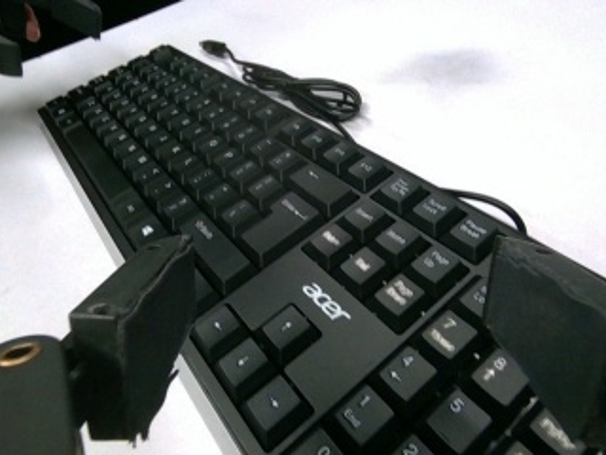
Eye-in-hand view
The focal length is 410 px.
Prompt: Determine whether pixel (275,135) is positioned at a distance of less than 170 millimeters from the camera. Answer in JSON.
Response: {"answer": false}

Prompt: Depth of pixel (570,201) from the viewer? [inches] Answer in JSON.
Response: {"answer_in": 7.4}

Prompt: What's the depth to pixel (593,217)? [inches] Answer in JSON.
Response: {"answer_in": 7.1}

